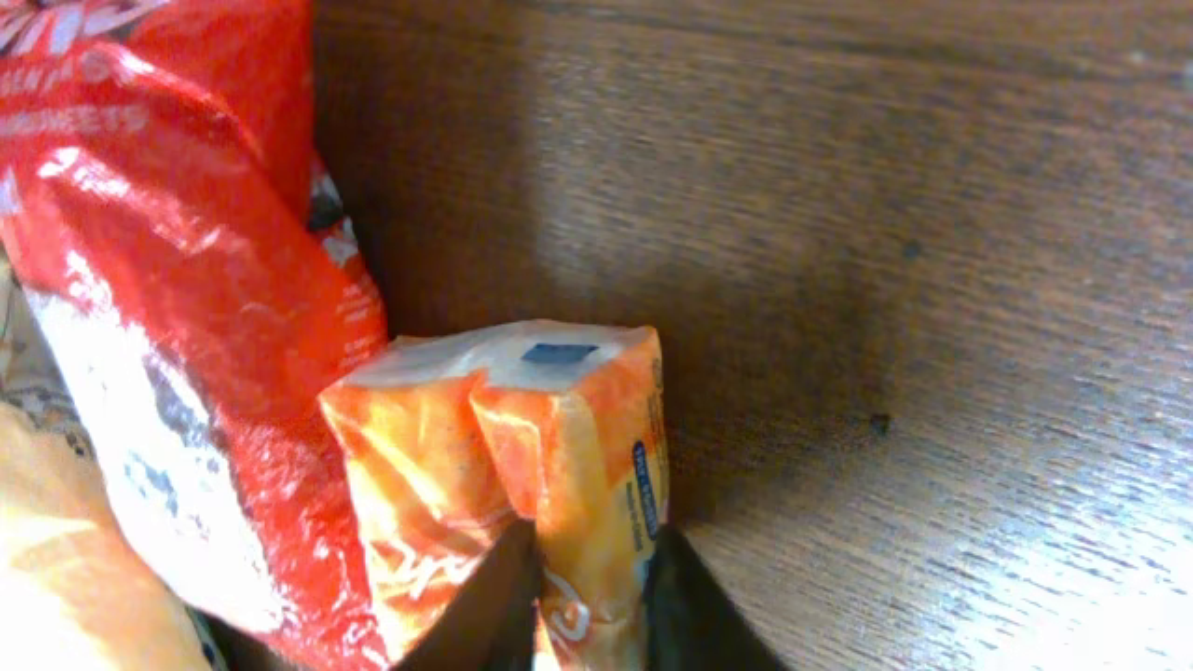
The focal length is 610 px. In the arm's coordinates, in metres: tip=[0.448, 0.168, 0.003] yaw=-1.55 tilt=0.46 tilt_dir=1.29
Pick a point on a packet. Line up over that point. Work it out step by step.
Packet: at (494, 420)
Going straight down, the gripper lands at: (589, 555)
Gap right in the picture ≈ -0.008 m
Gap up in the picture ≈ 0.026 m
Picture right, in the arm's axes = (cos(yaw), sin(yaw)) = (cos(-1.55), sin(-1.55)) = (0.021, -1.000)
Picture up, in the arm's axes = (-sin(yaw), cos(yaw)) = (1.000, 0.021)
Move = gap right * picture right + gap up * picture up = -0.008 * (0.021, -1.000) + 0.026 * (1.000, 0.021) = (0.026, 0.009) m
Target = tip + move = (0.448, 0.168) + (0.026, 0.009) = (0.474, 0.177) m
Distance to move = sqrt(0.026^2 + 0.009^2) = 0.028 m
Lined up already (within 0.02 m)? 0.028 >= 0.02, so no
